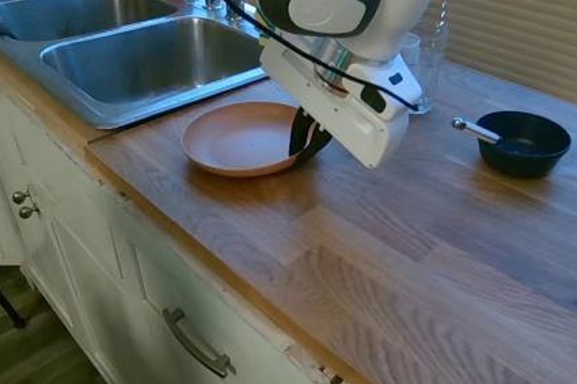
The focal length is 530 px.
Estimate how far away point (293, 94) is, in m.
0.638
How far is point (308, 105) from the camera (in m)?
0.629
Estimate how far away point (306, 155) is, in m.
0.676
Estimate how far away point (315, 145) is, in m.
0.658
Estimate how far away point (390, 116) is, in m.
0.543
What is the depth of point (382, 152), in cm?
58.1
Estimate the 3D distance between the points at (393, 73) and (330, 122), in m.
0.099
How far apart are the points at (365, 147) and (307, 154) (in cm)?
10.1
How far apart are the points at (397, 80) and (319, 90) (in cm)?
9.6
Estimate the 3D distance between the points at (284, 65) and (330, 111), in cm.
8.0
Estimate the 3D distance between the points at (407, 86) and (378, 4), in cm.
11.8
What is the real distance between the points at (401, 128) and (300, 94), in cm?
13.2
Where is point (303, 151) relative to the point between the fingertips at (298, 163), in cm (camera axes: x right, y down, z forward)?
0.8, -1.6, -3.2
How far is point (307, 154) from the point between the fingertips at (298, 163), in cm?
4.0
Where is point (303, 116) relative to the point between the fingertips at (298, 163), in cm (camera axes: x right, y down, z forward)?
0.9, -5.9, -5.6
